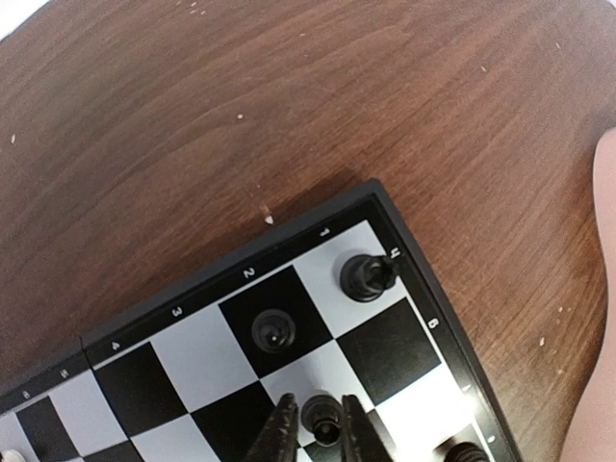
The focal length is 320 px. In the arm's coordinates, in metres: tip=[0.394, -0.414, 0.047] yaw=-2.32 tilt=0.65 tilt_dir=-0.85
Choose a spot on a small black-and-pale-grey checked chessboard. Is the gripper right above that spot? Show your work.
Small black-and-pale-grey checked chessboard: at (171, 382)
Spot straight below the gripper: (317, 398)
Gap right in the image ≈ -0.055 m
Gap up in the image ≈ 0.002 m
Image right, in the arm's axes = (cos(yaw), sin(yaw)) = (cos(-2.32), sin(-2.32)) = (-0.681, -0.732)
Image up, in the arm's axes = (-sin(yaw), cos(yaw)) = (0.732, -0.681)
Move = gap right · image right + gap up · image up = -0.055 · (-0.681, -0.732) + 0.002 · (0.732, -0.681) = (0.039, 0.039) m
Target = tip + move = (0.394, -0.414) + (0.039, 0.039) = (0.433, -0.375) m
Distance to move = √(0.039² + 0.039²) = 0.055 m
Lined up (within 0.02 m)? 0.055 ≥ 0.02, so no
